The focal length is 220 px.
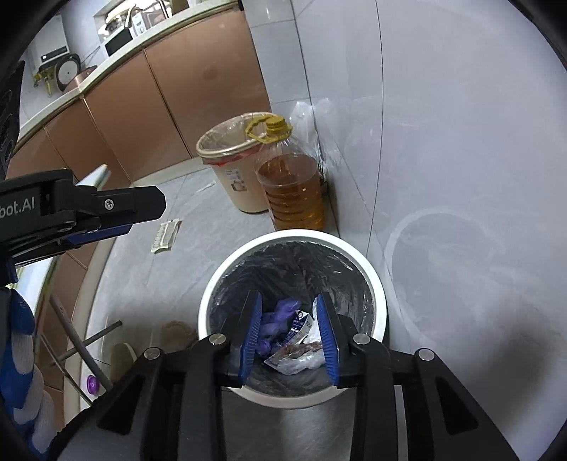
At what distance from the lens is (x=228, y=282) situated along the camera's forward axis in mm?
317

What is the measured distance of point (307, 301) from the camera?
41.9 cm

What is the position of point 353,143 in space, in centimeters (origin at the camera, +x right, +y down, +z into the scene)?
(9.2, -13.9, 28.2)

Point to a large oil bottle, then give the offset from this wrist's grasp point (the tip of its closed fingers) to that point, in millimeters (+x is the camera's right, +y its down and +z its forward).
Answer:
(294, 191), offset (12, -151, 365)

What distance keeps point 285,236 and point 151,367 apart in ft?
0.920

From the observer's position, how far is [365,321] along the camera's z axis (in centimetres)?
27.0

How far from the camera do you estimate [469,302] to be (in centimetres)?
8.6

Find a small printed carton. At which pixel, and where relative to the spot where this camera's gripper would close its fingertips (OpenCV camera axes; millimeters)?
(299,321), offset (21, 116, 270)

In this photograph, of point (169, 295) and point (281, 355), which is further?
point (169, 295)

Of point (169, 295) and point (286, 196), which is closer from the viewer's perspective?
point (286, 196)

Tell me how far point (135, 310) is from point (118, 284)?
0.200 meters

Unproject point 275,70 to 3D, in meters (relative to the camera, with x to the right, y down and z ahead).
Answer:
(-0.044, -0.555, 0.548)

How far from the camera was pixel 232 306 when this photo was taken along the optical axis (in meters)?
0.326

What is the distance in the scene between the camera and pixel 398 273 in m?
0.200

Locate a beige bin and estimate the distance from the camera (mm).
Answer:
(230, 170), 585 mm

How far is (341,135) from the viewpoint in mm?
344

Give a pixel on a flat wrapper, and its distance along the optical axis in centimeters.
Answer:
[164, 235], 79.2 centimeters

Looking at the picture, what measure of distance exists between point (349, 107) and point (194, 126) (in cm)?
85.5

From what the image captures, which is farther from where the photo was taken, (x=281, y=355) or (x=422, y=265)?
(x=281, y=355)

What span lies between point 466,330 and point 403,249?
0.102 metres

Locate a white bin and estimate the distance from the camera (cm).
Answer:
[376, 284], 25.6 cm

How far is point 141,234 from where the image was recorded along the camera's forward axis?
840mm

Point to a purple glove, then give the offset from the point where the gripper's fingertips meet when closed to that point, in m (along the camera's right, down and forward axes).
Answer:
[279,314], offset (-0.018, 0.099, 0.264)
